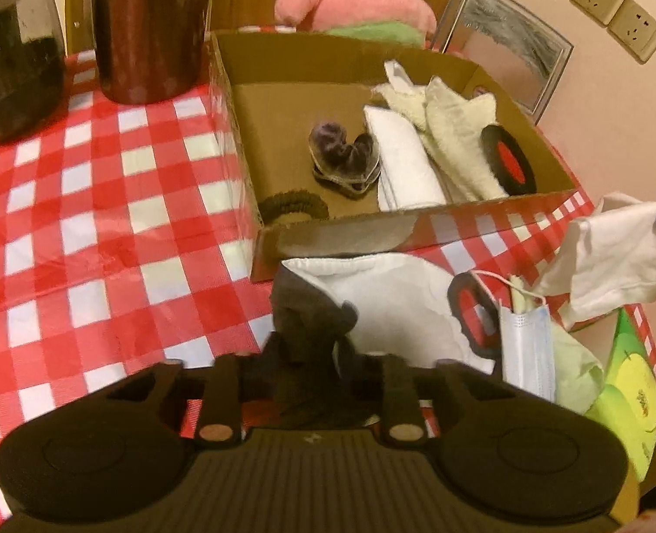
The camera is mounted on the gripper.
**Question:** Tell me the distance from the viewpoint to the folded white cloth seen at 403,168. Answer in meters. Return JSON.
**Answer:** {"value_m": 0.25}

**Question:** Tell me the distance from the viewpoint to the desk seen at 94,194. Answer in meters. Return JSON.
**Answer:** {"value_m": 0.19}

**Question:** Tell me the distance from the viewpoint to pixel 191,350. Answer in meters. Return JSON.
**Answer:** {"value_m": 0.17}

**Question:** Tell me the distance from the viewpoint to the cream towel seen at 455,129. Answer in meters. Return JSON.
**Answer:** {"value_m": 0.26}

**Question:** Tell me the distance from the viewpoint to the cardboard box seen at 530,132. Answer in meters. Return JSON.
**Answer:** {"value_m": 0.30}

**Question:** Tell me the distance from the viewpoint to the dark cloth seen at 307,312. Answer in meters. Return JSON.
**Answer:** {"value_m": 0.17}

